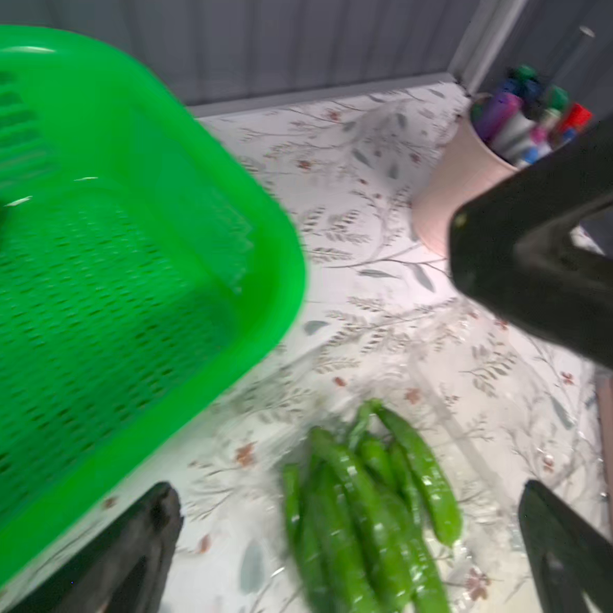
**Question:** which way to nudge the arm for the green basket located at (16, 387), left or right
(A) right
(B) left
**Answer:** B

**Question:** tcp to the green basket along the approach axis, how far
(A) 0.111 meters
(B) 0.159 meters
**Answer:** A

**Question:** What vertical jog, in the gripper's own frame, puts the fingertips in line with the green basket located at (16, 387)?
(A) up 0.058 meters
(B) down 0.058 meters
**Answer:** B

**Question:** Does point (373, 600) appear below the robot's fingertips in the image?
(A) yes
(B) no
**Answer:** A

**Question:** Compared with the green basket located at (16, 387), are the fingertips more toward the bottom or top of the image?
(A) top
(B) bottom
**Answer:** B

